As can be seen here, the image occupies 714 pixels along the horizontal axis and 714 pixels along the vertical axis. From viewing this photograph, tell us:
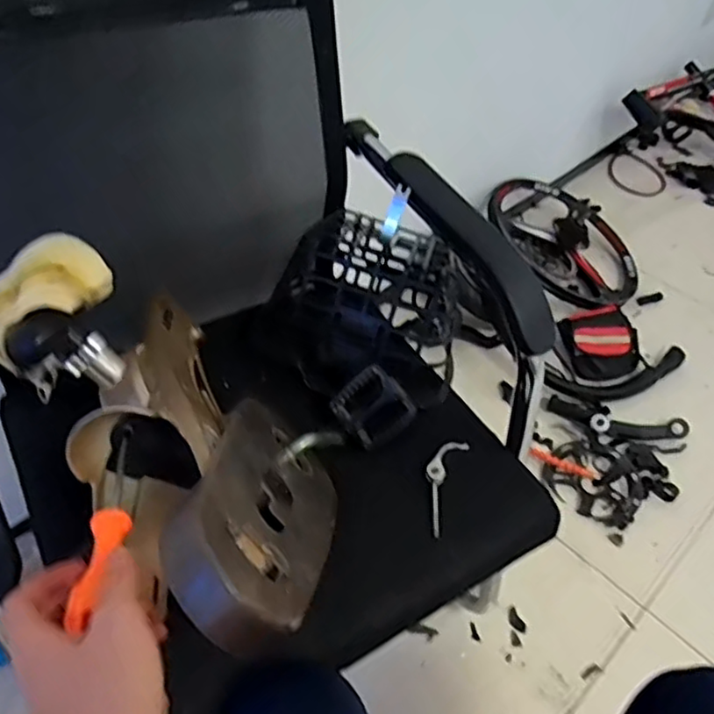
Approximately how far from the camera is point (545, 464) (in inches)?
48.65

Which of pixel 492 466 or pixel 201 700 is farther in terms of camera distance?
pixel 492 466

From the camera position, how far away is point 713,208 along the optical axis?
184.8 centimetres

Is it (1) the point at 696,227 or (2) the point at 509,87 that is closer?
(1) the point at 696,227

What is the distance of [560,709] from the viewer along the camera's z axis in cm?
98.8

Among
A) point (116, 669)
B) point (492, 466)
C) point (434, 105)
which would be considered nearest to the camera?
point (116, 669)

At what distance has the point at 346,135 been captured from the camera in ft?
2.616

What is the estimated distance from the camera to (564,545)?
1.143m

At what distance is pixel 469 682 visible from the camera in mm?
1000

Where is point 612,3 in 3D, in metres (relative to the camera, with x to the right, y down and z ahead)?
(0.675, -0.935, 1.730)

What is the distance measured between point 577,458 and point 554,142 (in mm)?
1174

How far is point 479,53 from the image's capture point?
203.1cm

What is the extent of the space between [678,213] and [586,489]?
100.2 cm

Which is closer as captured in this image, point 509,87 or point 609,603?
point 609,603

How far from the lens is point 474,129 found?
7.187 ft

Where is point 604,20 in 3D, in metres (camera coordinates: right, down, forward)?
(0.674, -0.915, 1.781)

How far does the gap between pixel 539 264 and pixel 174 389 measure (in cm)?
125.0

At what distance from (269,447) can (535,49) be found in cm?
175.0

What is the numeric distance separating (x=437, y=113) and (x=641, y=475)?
1480 millimetres

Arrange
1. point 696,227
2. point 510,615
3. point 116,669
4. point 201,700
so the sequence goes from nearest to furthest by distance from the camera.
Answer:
point 116,669, point 201,700, point 510,615, point 696,227

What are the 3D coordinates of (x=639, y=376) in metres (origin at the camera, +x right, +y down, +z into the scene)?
(0.600, 0.042, 1.393)

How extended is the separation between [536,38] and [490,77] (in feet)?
0.601

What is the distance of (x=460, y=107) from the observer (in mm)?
2164
